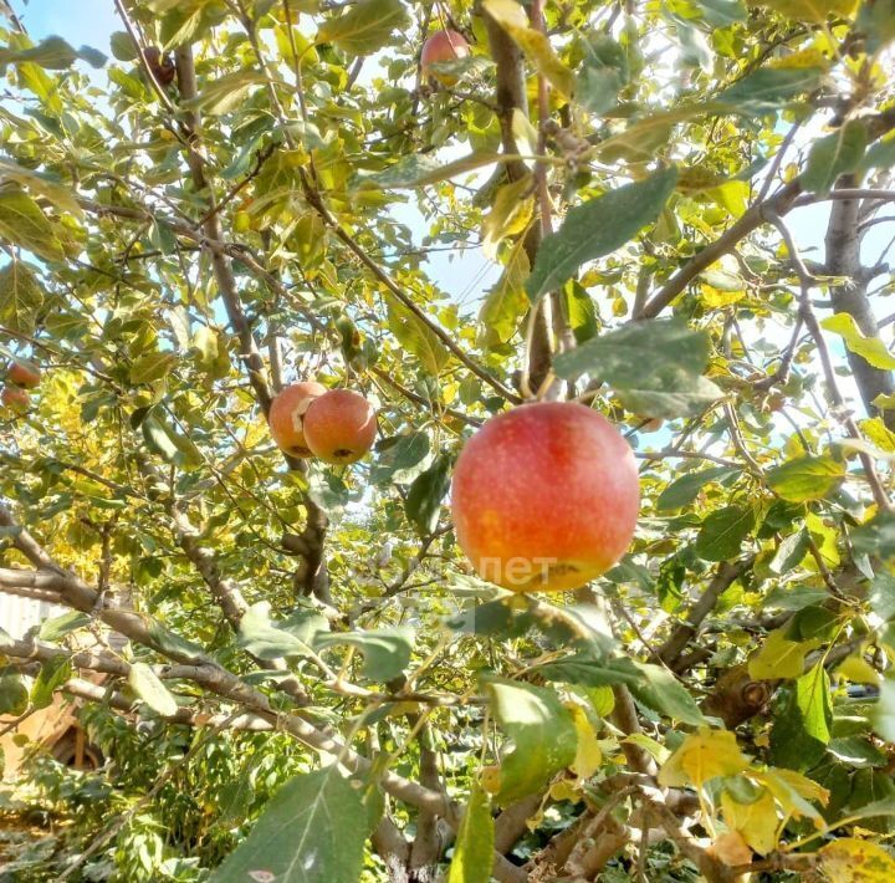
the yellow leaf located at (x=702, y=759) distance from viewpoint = 50cm.
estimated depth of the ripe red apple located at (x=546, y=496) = 41cm.
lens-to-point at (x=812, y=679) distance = 65cm.
